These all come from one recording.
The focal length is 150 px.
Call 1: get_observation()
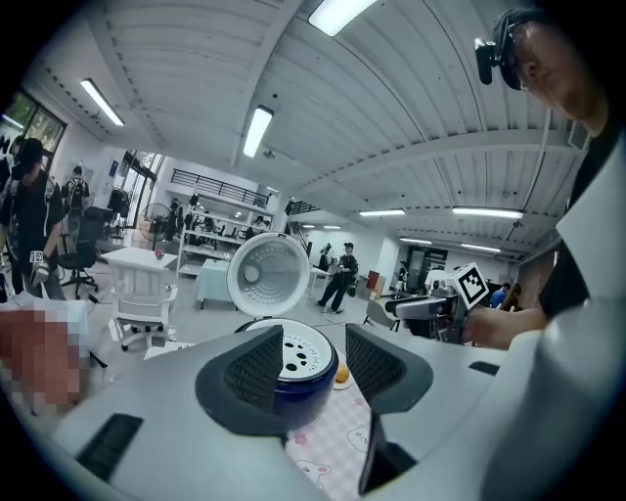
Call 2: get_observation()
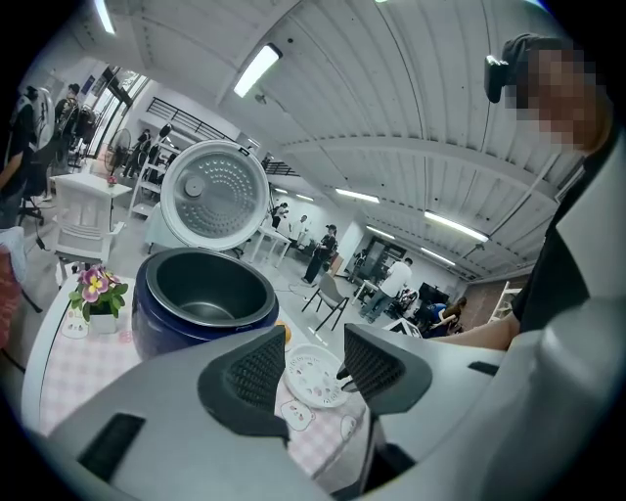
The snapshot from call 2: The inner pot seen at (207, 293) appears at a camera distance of 0.33 m.
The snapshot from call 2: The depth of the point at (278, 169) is 4.86 m.
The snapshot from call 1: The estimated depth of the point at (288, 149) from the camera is 2.37 m.
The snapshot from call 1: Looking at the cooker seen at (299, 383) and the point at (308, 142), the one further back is the point at (308, 142).
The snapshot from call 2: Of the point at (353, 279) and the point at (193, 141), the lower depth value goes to the point at (193, 141).
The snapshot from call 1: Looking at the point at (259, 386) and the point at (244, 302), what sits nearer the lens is the point at (259, 386).
